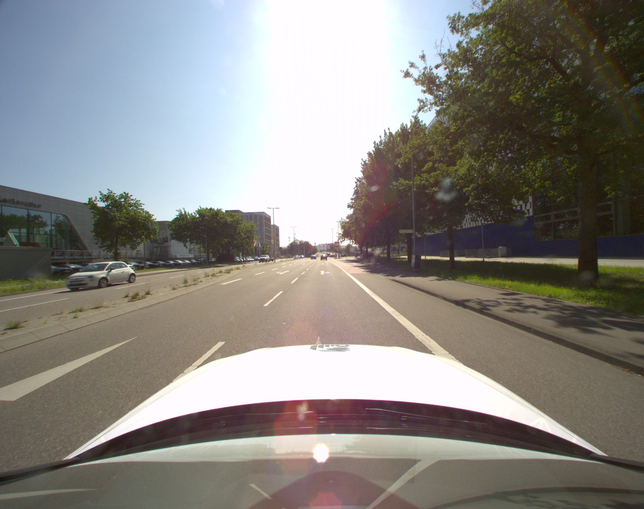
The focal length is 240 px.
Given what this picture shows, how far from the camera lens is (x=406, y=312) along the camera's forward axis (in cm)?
622

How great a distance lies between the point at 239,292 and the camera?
991cm

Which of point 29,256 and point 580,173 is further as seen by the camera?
point 29,256

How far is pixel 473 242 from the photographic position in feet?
129

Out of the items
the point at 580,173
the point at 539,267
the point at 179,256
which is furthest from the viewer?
the point at 179,256

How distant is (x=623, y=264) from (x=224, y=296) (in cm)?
2294

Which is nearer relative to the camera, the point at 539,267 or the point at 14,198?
the point at 539,267

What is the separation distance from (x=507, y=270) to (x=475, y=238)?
26.0 meters

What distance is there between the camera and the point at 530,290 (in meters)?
7.62

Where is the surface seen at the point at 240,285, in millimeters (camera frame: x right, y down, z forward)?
(-4301, 1631, 12104)

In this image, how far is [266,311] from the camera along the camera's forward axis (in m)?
6.67

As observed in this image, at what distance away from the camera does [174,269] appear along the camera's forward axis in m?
34.1

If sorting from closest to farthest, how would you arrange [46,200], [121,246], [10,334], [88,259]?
1. [10,334]
2. [121,246]
3. [46,200]
4. [88,259]

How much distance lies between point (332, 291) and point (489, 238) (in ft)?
116

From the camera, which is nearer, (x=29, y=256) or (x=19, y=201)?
(x=29, y=256)

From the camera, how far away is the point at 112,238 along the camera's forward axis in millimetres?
25694

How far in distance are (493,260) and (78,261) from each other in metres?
61.0

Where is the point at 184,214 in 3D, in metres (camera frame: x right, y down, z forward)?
(-25.90, -6.97, 43.92)

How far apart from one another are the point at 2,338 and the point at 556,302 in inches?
454

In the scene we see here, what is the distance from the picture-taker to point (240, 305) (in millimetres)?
7340

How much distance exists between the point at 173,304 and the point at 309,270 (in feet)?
56.8

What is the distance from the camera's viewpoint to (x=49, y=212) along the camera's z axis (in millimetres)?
35983

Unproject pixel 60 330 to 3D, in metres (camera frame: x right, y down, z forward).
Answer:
(-5.34, 1.53, 4.85)
